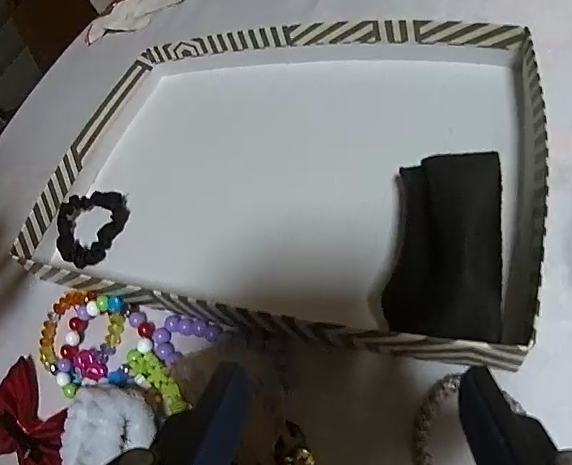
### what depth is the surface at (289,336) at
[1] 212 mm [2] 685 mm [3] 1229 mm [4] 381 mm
[1] 212 mm

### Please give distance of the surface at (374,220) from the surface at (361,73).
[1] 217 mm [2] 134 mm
[2] 134 mm

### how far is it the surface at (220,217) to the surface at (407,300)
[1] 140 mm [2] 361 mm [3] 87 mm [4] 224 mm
[1] 140 mm

